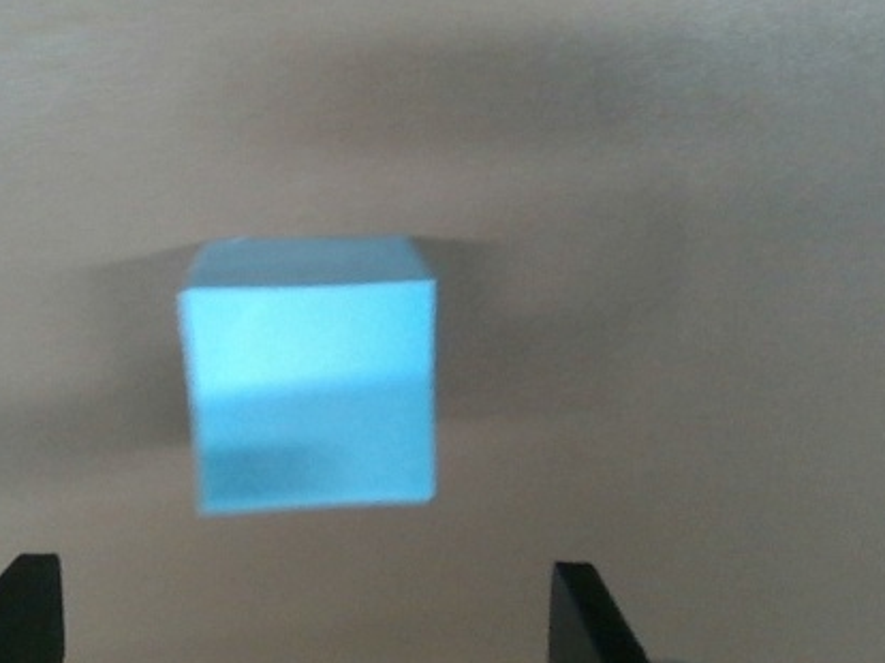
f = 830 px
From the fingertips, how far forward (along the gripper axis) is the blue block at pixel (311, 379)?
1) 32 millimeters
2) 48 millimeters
2

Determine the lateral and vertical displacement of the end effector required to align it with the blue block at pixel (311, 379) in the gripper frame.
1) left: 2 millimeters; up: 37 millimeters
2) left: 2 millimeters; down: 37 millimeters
1

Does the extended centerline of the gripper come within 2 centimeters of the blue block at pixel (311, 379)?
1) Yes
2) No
2

